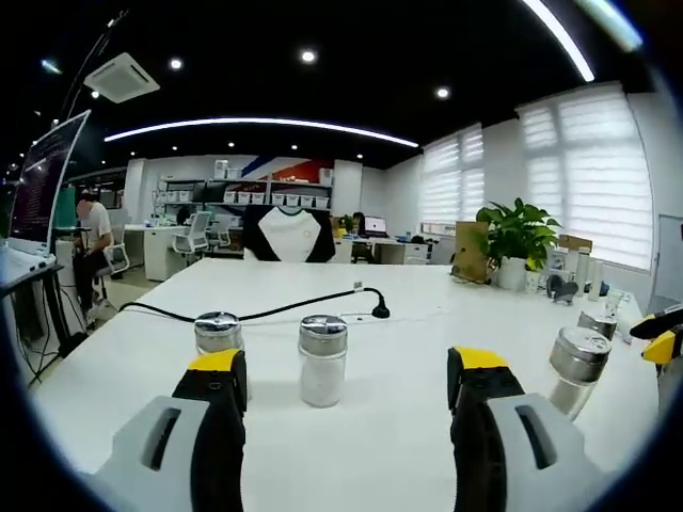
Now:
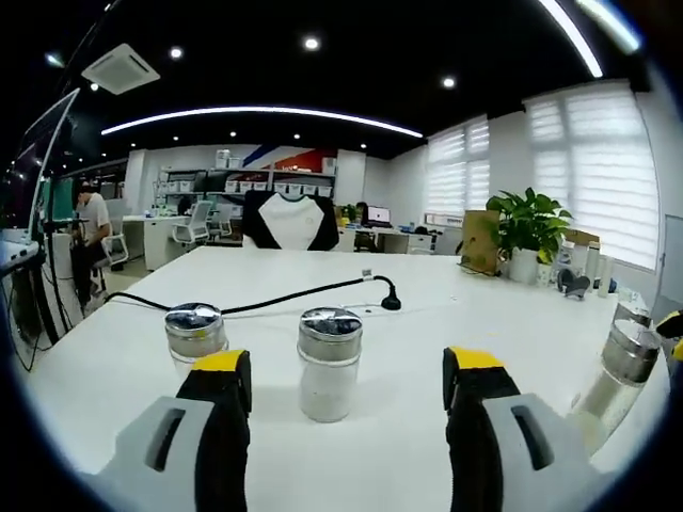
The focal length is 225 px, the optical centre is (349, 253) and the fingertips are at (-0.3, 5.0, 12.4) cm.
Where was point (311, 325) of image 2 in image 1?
[308, 328]
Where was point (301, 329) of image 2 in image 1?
[301, 331]
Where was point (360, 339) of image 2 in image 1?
[346, 338]
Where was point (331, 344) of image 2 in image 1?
[324, 341]
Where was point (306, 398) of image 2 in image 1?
[305, 387]
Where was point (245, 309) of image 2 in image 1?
[252, 318]
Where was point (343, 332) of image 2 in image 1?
[332, 332]
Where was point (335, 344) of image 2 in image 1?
[327, 341]
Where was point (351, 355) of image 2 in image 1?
[339, 350]
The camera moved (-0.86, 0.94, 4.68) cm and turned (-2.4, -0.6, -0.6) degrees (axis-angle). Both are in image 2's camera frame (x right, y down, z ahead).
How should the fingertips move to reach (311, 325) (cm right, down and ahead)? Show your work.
In image 1: (308, 328)
Lens distortion: small
Without the rotation = (308, 328) rotated by (2.4, 0.6, 0.6) degrees = (310, 317)
Shift in y = 317 − 325 = -8 px, too small to triangulate
Depth ≈ 13.9 cm
Right of the camera ≈ -2.5 cm
Down from the camera ≈ 4.7 cm
From the fingertips = (right, down, depth) − fingertips = (-2.5, 4.7, 13.9) − (-0.3, 5.0, 12.4) = (-2.2, -0.3, 1.5) cm
Would the fingertips close on that exact spot? maybe
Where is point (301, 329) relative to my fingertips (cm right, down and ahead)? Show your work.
In image 1: (301, 331)
Lens distortion: small
Without the rotation = (301, 331) rotated by (2.4, 0.6, 0.6) degrees = (303, 320)
Shift in y = 320 − 329 = -9 px, too small to triangulate
Depth ≈ 14.0 cm
Right of the camera ≈ -3.2 cm
Down from the camera ≈ 5.0 cm
From the fingertips = (right, down, depth) − fingertips = (-3.2, 5.0, 14.0) − (-0.3, 5.0, 12.4) = (-2.9, 0.0, 1.6) cm
Would the fingertips close on that exact spot? no
